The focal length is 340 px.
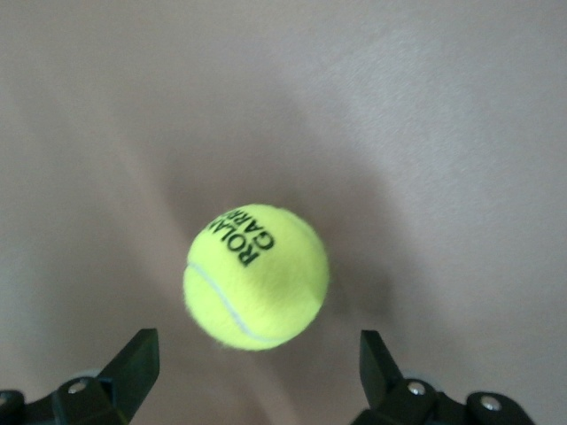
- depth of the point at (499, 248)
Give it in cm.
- 17.2 centimetres
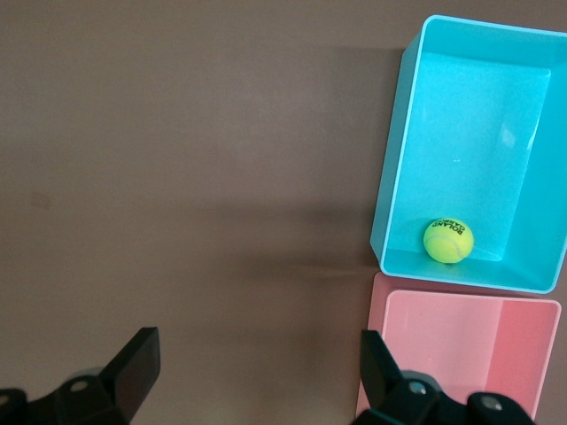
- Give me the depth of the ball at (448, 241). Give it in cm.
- 48.6 centimetres
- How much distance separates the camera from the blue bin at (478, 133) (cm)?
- 51.1 centimetres
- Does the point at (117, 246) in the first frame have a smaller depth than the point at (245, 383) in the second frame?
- yes
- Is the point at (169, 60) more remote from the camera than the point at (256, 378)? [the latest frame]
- no
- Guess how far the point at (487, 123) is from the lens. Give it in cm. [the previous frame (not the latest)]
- 16.4 centimetres
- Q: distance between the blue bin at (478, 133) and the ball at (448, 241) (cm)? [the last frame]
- 17.1 centimetres
